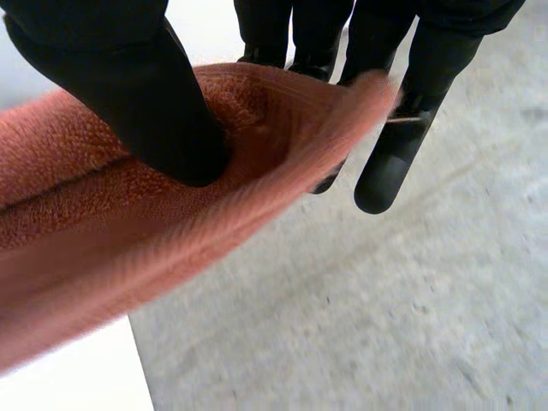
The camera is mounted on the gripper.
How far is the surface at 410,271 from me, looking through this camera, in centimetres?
68.5
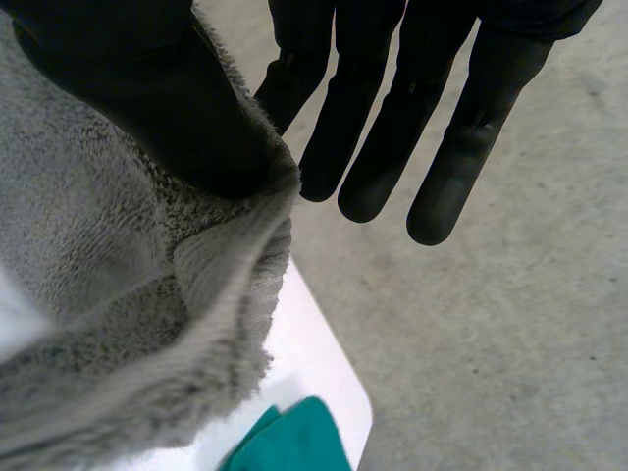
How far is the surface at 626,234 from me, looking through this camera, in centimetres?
57.8
